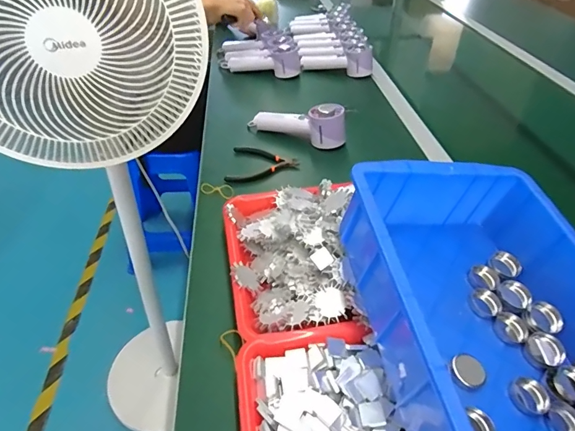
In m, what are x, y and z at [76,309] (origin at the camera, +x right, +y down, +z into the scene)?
(-0.698, 0.311, 1.377)

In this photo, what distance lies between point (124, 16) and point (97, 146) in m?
0.19

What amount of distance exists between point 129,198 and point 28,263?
6.419ft

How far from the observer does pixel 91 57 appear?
0.53 m

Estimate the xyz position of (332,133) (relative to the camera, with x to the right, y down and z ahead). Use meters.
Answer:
(0.080, -0.146, 0.747)

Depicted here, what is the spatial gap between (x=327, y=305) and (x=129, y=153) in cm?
37.2

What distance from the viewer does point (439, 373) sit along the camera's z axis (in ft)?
0.90

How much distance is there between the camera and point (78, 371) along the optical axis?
3.975ft

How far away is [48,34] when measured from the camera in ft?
1.64

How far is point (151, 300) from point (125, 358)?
0.35 m

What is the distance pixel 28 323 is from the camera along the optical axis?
238.8 centimetres

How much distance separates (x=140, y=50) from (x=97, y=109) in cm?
10.1

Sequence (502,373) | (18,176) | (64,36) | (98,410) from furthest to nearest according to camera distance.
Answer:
1. (18,176)
2. (98,410)
3. (64,36)
4. (502,373)

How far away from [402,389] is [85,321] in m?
1.24

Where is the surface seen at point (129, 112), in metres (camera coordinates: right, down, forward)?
(-0.221, -0.143, 0.580)

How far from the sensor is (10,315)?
2.34 meters

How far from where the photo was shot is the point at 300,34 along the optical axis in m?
1.20

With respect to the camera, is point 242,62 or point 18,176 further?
point 18,176

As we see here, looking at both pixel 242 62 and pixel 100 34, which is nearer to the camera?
pixel 100 34

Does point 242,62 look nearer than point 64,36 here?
No

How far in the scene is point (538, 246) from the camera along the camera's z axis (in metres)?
0.43

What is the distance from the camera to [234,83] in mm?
1047

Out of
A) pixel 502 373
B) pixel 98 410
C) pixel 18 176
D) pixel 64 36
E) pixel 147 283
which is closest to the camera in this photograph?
pixel 502 373
